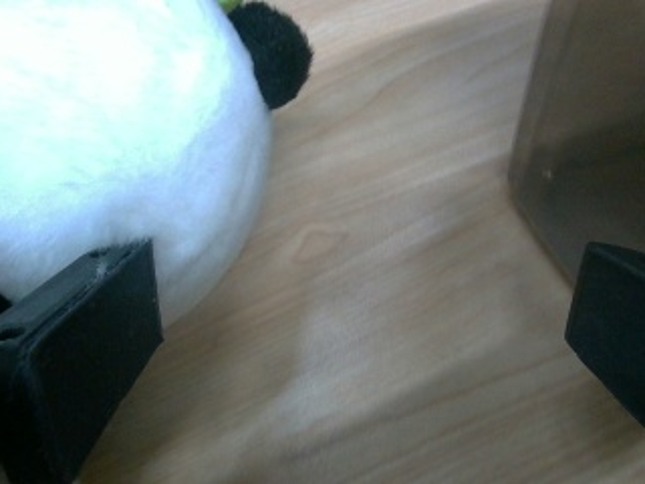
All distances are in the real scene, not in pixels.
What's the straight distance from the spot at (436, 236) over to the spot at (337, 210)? Best guess: 37 millimetres.
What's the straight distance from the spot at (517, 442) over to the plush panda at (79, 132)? Best guess: 130 millimetres.
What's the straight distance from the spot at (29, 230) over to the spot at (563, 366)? Best guess: 139 millimetres.
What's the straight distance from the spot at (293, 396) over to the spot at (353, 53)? Best guess: 163 millimetres.
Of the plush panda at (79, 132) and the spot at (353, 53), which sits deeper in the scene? The farther one is the spot at (353, 53).
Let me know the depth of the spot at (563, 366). 128 millimetres, roughly.
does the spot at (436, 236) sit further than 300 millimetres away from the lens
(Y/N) N
